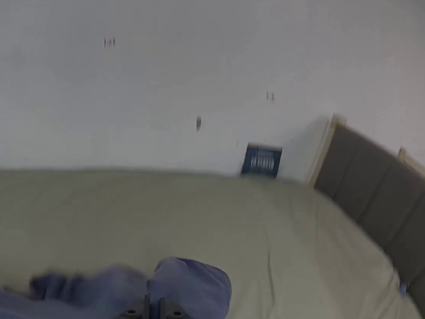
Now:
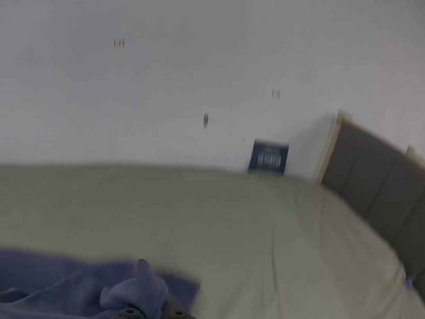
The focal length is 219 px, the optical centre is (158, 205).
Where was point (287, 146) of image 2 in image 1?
[281, 149]
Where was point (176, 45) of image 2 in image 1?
[169, 47]
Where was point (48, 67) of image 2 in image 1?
[38, 68]
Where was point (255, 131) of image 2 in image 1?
[248, 135]
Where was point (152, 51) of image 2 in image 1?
[145, 52]
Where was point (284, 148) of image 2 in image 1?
[278, 151]
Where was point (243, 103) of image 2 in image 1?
[236, 107]
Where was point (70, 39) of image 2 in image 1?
[61, 40]
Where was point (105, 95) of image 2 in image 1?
[96, 98]
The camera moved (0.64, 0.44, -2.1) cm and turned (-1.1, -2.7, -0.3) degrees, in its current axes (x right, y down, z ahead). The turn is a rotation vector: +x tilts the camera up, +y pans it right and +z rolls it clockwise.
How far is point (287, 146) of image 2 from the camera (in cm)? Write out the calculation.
In image 1: (281, 149)
Lens distortion: too large to triangulate
Estimated depth ≈ 81.2 cm
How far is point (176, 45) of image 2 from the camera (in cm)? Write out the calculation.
In image 1: (169, 47)
Lens distortion: too large to triangulate
Estimated depth ≈ 60.4 cm
